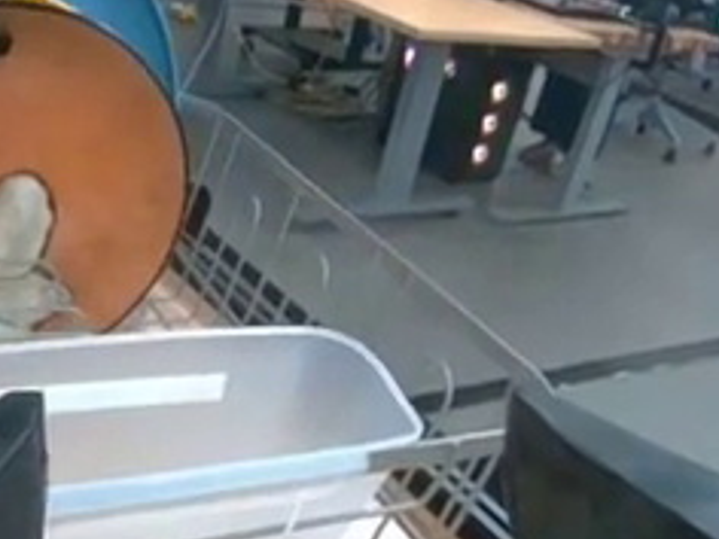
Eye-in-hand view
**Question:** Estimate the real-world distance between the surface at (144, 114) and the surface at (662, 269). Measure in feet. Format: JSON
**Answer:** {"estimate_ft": 10.1}

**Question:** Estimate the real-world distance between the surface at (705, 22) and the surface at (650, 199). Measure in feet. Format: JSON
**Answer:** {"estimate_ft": 2.5}

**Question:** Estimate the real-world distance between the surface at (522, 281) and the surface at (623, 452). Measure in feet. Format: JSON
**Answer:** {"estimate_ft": 9.8}

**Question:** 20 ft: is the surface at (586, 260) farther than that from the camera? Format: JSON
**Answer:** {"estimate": false}

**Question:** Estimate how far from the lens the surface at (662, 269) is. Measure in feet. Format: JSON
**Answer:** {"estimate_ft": 11.3}

